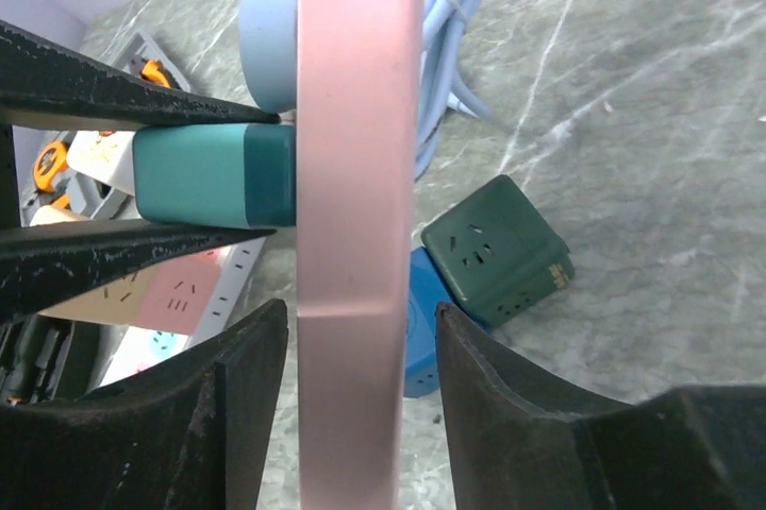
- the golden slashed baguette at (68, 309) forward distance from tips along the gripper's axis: Not in the image
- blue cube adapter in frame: Yes
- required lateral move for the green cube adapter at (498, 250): Right
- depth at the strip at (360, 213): 11.4 centimetres
